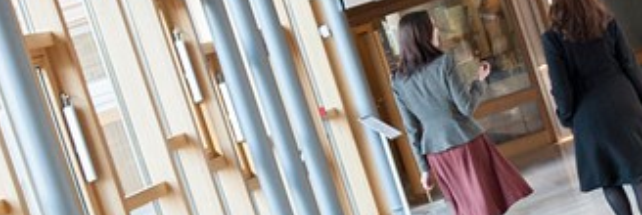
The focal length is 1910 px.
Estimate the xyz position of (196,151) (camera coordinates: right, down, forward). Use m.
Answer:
(-0.94, 0.34, 14.62)

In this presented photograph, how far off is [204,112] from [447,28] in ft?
30.7

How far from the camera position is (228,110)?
16113mm

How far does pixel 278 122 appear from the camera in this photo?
15733 millimetres

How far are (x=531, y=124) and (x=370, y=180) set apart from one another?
16.8 feet

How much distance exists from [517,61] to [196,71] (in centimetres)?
956

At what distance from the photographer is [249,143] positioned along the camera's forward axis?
15121 mm

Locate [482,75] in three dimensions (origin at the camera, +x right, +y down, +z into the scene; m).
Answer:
(0.78, -0.16, 9.20)

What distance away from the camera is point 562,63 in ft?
30.0

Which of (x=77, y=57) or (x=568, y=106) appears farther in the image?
(x=77, y=57)

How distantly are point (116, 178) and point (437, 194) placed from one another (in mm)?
10709

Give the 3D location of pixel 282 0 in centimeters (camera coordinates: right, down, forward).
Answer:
(-39, -109, 1958)

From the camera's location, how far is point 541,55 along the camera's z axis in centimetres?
2412

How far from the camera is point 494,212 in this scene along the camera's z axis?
9418 mm

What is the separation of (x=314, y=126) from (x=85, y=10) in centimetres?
352

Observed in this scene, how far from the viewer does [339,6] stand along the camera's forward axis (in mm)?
20309

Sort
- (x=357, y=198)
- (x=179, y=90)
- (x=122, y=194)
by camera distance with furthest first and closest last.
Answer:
(x=357, y=198) → (x=179, y=90) → (x=122, y=194)

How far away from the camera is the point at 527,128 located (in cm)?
2465

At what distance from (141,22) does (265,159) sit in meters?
1.46

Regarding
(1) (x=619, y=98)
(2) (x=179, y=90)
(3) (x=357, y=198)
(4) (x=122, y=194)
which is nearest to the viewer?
(1) (x=619, y=98)

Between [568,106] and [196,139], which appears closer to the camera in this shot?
[568,106]

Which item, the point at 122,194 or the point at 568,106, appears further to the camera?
the point at 122,194

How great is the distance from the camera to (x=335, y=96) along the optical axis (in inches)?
791
